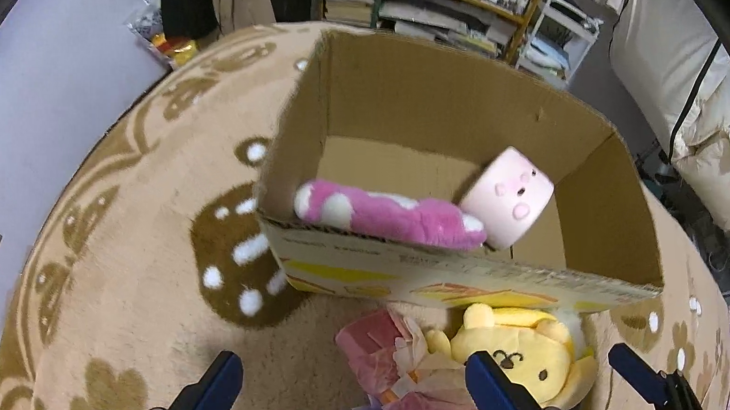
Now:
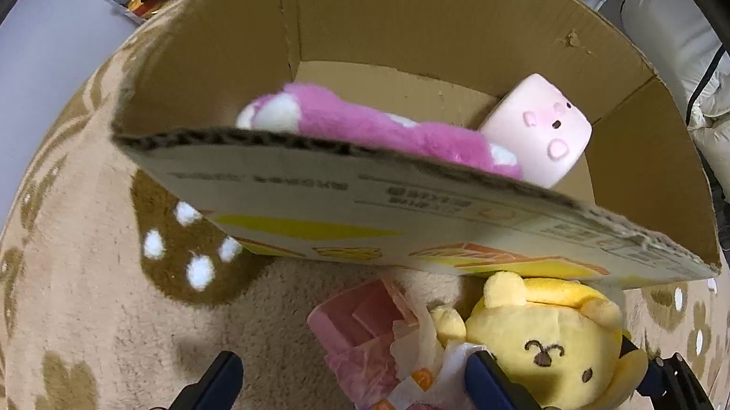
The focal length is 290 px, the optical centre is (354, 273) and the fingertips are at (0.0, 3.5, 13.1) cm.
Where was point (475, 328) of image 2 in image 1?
[456, 344]
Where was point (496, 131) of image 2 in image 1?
[474, 199]
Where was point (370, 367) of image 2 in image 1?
[380, 367]
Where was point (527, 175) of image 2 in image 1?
[496, 234]
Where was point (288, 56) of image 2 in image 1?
[320, 136]
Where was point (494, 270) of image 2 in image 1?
[470, 302]
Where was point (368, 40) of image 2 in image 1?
[381, 124]
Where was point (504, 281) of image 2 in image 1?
[478, 311]
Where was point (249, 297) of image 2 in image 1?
[290, 322]
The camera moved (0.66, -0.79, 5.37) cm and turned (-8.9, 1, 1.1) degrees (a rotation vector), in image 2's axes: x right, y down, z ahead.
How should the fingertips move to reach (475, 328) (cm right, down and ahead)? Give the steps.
Match in image 1: (456, 344)
Lens distortion: small
Corrected for the turn = (456, 344) rotated by (8.9, -1, -1.1) degrees = (449, 296)
Disparity in y = 296 - 328 = -32 px
Pixels from centre = 296 - 273 = 23 px
Depth = (focal length · move down - pixels from centre · move ahead) / disparity = (290 · (-0.79) - 23 · 5.37) / (-32) = (-229.1 - 123.51) / (-32) = -352.61 / (-32) = 11.0 cm
Right of the camera ≈ 4.9 cm
Down from the camera ≈ 2.3 cm
Offset = (right, down, depth) - fingertips = (4.9, 2.3, 11.0) - (0.0, 3.5, 13.1) = (4.9, -1.2, -2.1) cm
Would the fingertips close on that exact spot? maybe
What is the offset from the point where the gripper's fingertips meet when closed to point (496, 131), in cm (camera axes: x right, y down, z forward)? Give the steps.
Match in image 1: (474, 199)
Lens distortion: too large to triangulate
Depth ≈ 12.3 cm
Right of the camera ≈ 7.3 cm
Down from the camera ≈ -7.3 cm
Offset = (right, down, depth) - fingertips = (7.3, -7.3, 12.3) - (0.0, 3.5, 13.1) = (7.3, -10.8, -0.8) cm
Would the fingertips close on that exact spot? no
